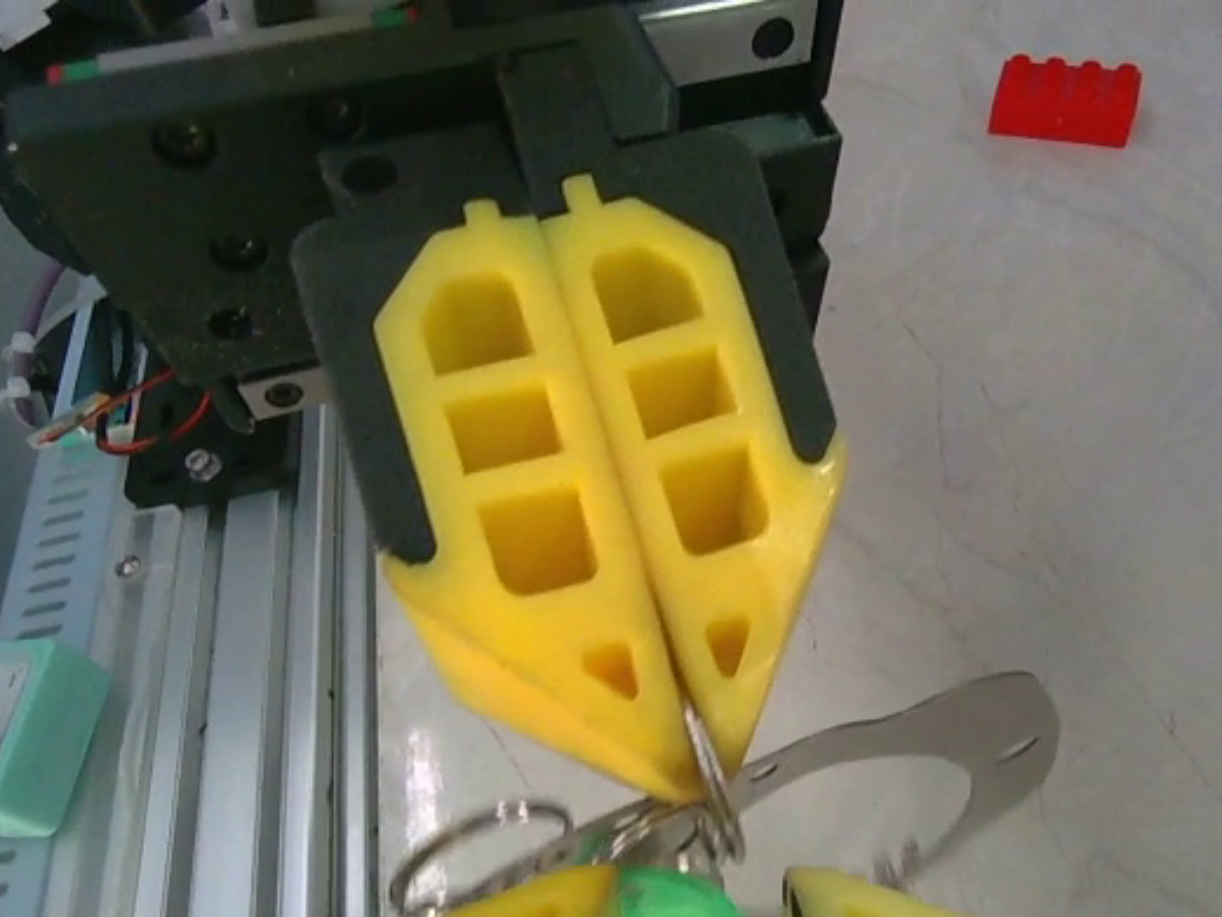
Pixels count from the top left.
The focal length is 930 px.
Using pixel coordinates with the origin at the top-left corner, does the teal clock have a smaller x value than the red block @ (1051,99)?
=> Yes
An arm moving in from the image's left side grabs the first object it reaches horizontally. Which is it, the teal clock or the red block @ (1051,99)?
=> The teal clock
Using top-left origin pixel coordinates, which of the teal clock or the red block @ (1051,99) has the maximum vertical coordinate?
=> The teal clock
